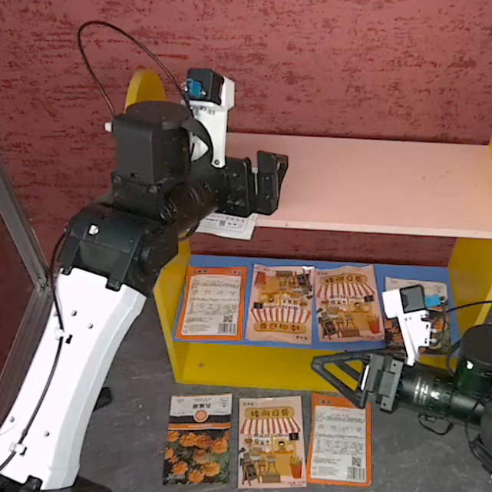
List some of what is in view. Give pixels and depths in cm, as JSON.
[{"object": "pink shop seed bag", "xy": [270, 428], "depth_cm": 98.4}]
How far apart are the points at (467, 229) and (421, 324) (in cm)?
16.8
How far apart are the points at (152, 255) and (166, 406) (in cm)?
58.3
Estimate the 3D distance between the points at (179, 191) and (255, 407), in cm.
55.1
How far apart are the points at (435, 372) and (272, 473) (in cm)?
41.1
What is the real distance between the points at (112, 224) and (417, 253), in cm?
89.0
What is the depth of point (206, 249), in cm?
123.1
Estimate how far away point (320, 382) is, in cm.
63.4
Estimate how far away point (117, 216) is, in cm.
48.9
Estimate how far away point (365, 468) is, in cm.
94.0
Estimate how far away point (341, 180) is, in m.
0.79
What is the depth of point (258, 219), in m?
0.73
